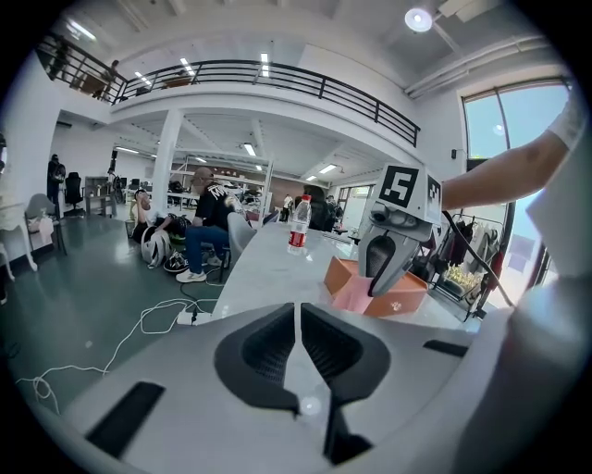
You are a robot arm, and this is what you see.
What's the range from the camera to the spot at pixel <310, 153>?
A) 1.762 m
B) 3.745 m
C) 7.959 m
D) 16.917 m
B
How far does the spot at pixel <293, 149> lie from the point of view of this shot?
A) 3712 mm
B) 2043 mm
A
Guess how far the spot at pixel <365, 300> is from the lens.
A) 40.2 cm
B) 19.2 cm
B
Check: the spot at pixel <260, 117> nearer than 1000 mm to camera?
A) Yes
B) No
B
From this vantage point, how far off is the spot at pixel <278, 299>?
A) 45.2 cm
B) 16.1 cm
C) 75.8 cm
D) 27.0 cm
D
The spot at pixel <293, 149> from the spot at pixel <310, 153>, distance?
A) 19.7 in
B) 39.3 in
A
